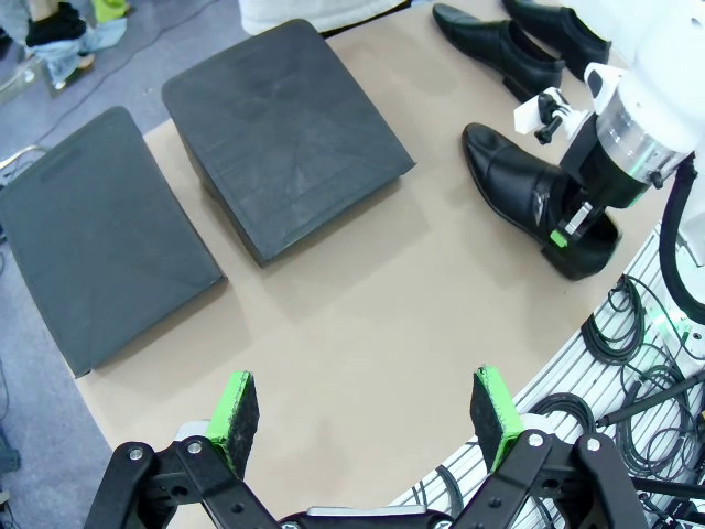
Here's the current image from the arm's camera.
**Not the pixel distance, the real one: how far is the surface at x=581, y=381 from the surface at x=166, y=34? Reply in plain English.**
The distance of the surface at x=581, y=381 from the surface at x=166, y=34 is about 233.7 centimeters.

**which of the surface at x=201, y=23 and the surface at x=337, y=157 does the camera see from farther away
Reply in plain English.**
Given the surface at x=201, y=23 and the surface at x=337, y=157, the farther one from the lens is the surface at x=201, y=23.

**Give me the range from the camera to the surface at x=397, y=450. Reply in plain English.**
Along the camera's viewing axis, the surface at x=397, y=450 is 42.8 centimeters out.

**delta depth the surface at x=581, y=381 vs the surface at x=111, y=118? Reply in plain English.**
Subtracting the depth of the surface at x=111, y=118 from that of the surface at x=581, y=381 gives 22.6 centimeters.

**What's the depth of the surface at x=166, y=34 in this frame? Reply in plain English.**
The camera is separated from the surface at x=166, y=34 by 174.1 centimeters.

